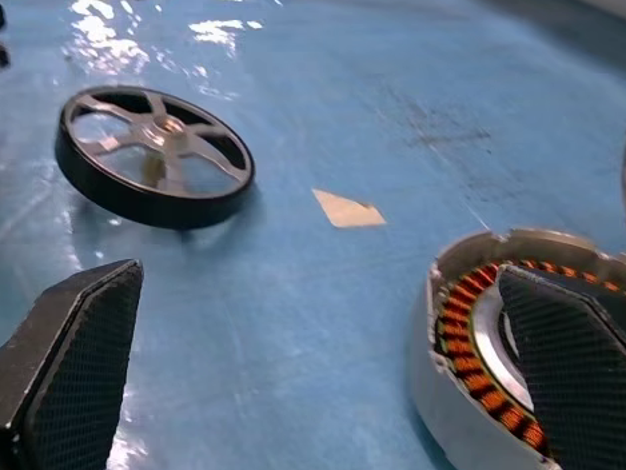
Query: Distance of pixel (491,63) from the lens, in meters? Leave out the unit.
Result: 0.409
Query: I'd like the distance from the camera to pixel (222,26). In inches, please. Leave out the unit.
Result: 15.9
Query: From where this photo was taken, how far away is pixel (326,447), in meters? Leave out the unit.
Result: 0.157
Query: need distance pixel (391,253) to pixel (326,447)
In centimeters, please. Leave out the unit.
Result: 9.2
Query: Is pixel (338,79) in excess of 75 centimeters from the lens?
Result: no
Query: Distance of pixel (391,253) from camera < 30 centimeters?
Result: yes
